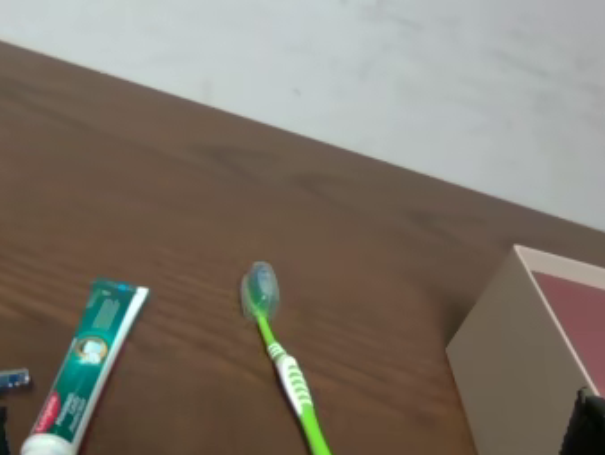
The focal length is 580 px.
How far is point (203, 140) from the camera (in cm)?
54.3
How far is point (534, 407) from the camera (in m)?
0.287
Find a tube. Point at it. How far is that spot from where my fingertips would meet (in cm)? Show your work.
Where the fingertips would meet: pixel (270, 431), depth ≈ 9.5 cm
Tube: pixel (115, 303), depth ≈ 32.5 cm
Forward = object depth - fingertip depth = 32.5 - 9.5 = 23.0 cm
Right of the fingertips ≈ -8.9 cm
Down from the fingertips ≈ 1.0 cm
Straight-line distance = sqrt(forward^2 + right^2 + down^2) = sqrt(23.0^2 + (-8.9)^2 + 1.0^2) = 24.7 cm
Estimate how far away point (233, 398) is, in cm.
30.8
